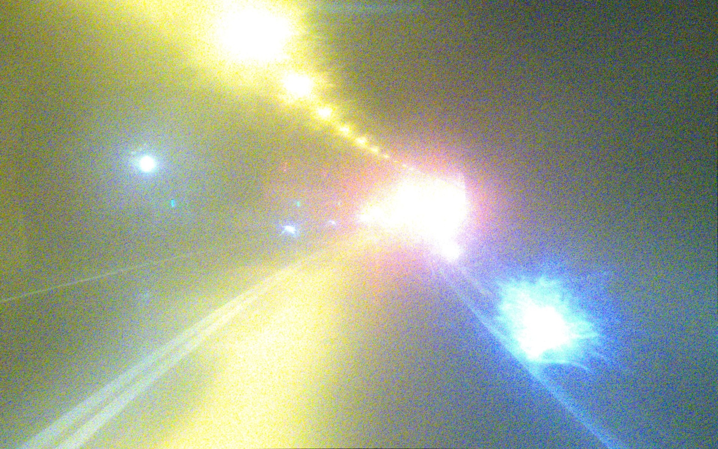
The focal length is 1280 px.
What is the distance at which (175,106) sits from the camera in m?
44.9

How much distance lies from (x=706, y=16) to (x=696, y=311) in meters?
2.88

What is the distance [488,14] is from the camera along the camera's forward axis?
79.8 ft

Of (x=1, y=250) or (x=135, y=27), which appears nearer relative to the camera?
(x=1, y=250)

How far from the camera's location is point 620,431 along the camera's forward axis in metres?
8.49

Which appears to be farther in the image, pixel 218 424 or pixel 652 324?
pixel 652 324

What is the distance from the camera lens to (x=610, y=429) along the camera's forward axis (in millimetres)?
8734

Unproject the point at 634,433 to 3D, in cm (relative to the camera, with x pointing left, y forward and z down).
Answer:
(-175, 807, 133)

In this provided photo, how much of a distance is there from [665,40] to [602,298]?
4.82 m

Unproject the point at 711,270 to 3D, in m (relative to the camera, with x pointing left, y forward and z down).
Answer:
(-3.35, 12.09, 0.47)

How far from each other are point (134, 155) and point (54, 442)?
37.5m

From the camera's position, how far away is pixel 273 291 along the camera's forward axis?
858 inches

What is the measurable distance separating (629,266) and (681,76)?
364cm

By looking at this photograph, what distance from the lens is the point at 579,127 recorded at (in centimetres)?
2100

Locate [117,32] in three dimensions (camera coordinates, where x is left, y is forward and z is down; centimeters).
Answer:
(479, 2573, -373)

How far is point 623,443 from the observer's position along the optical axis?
8179 mm

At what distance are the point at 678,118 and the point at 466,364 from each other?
3991 mm

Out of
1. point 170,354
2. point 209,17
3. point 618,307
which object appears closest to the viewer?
point 170,354

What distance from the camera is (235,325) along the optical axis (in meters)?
15.9

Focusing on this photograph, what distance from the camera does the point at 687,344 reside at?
12.7 metres

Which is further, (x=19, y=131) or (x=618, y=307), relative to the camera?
(x=19, y=131)

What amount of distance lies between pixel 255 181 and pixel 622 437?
58.5 m

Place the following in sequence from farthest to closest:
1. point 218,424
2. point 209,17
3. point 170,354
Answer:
1. point 209,17
2. point 170,354
3. point 218,424
